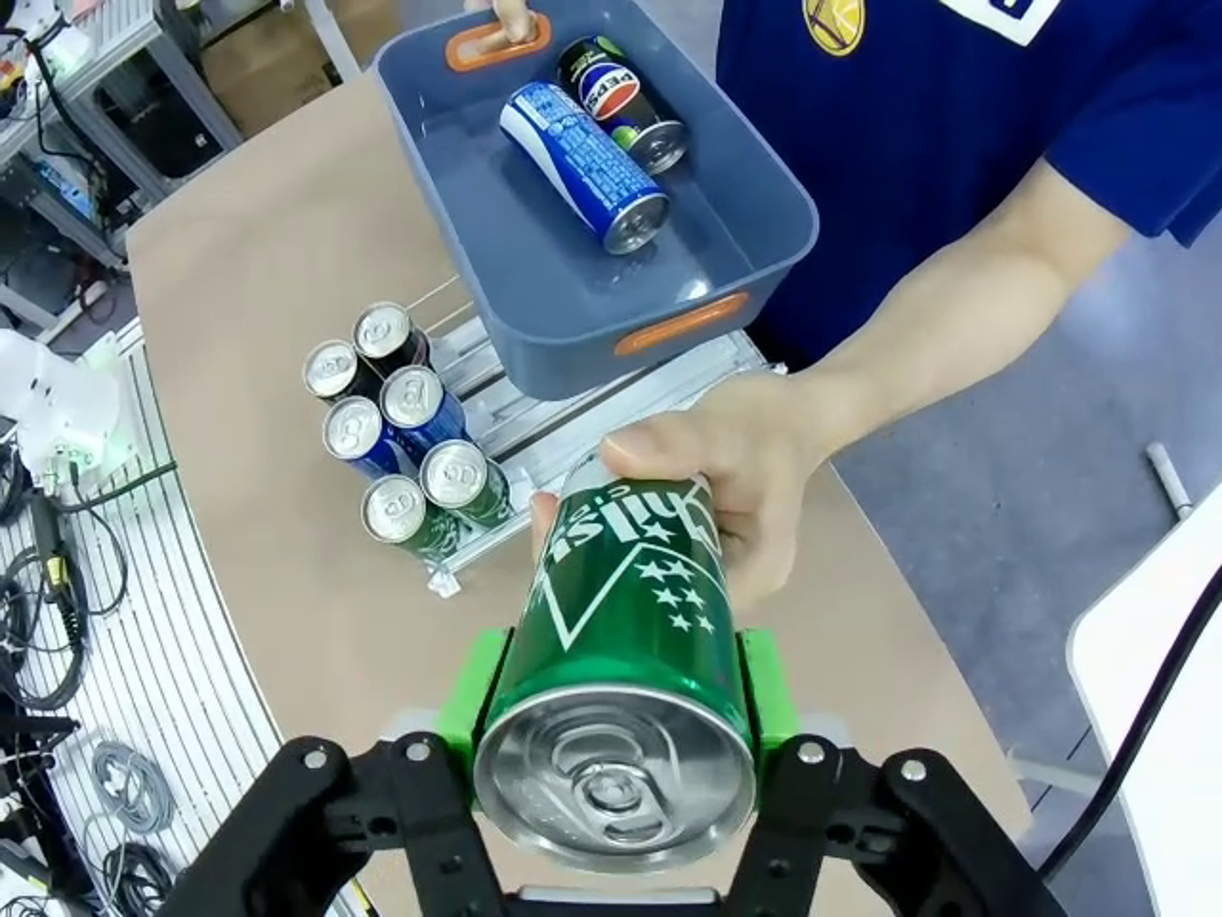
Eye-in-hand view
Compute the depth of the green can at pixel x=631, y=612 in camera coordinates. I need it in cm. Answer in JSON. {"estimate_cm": 11.7}
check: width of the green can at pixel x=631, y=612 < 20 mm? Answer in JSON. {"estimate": false}
